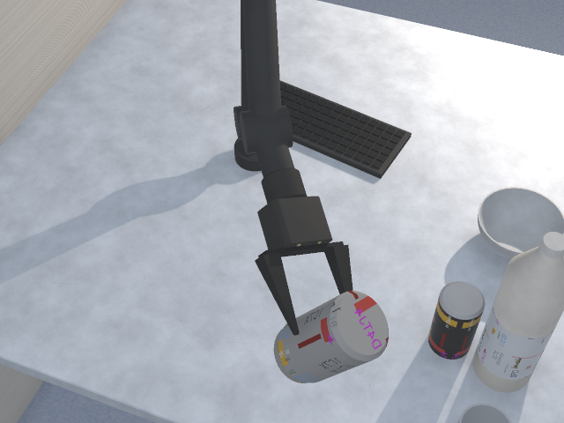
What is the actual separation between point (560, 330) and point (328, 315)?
0.493 metres

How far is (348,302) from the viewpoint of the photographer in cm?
95.9

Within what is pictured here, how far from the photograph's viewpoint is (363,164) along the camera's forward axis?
146.3 cm

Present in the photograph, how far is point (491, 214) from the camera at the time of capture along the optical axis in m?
1.373

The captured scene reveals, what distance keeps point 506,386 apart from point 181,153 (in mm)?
723

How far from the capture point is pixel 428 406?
1.164 metres

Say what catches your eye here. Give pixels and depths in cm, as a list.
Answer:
- can [456,320]: 112.9 cm
- keyboard [342,131]: 151.5 cm

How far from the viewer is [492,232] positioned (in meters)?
1.369

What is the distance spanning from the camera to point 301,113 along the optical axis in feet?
5.081

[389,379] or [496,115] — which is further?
[496,115]

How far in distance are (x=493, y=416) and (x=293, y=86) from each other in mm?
795

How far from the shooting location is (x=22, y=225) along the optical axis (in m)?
1.387

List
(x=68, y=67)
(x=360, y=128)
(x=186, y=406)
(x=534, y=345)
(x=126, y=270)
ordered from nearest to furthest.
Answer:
(x=534, y=345) → (x=186, y=406) → (x=126, y=270) → (x=360, y=128) → (x=68, y=67)

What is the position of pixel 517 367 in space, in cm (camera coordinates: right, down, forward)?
(33.5, 22.1, 112.0)

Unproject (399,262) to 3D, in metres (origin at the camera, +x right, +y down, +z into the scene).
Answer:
(0.199, 0.086, 1.335)

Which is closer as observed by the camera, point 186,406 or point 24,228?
point 186,406

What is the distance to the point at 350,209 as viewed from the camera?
55.55 inches

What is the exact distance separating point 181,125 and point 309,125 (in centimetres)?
25.4
